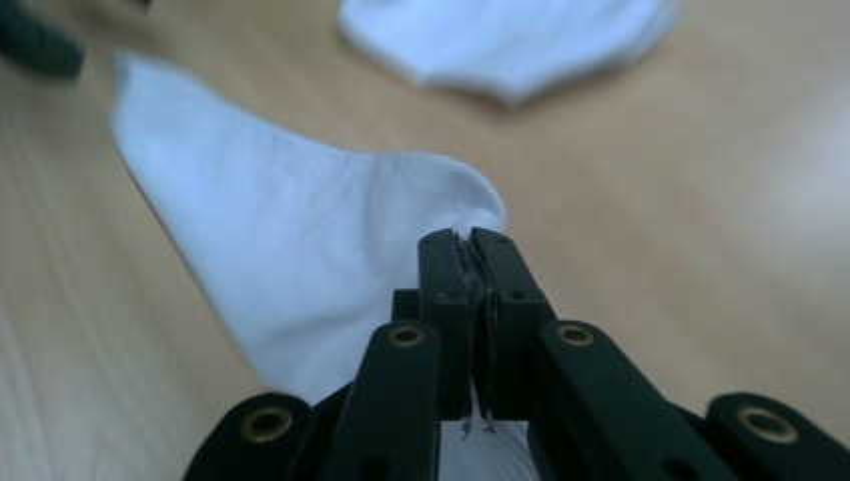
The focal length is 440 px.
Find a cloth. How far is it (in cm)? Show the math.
Position in the image: (504, 49)
Opposite edges: (365, 53), (644, 53)
Size in pixels = 644 − 365 = 279 px
Physical size ≈ 12.8 cm
Depth = focal length × physical size / size in pixels = 440 × 12.8 / 279 = 20.2 cm
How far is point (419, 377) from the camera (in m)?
0.061
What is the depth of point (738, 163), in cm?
17.8
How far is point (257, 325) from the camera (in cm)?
13.2
